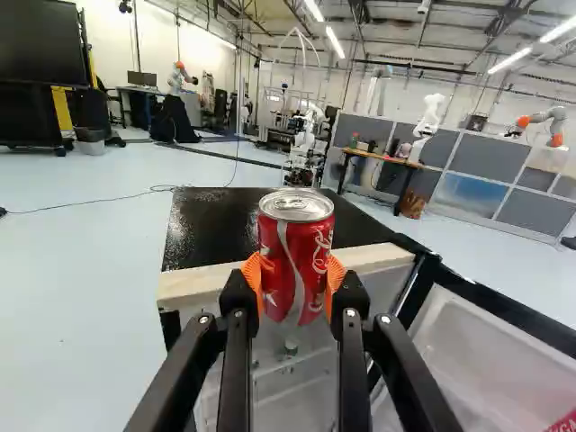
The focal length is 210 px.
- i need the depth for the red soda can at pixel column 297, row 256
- 0.16 metres
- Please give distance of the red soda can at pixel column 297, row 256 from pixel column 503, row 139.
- 3.84 metres
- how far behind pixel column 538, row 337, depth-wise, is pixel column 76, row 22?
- 1.93 metres
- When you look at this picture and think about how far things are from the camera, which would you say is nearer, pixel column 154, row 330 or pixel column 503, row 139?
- Pixel column 154, row 330
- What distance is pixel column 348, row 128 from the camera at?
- 3.29 metres
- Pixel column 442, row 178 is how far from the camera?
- 3.10 metres
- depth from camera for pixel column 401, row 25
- 6.33 metres
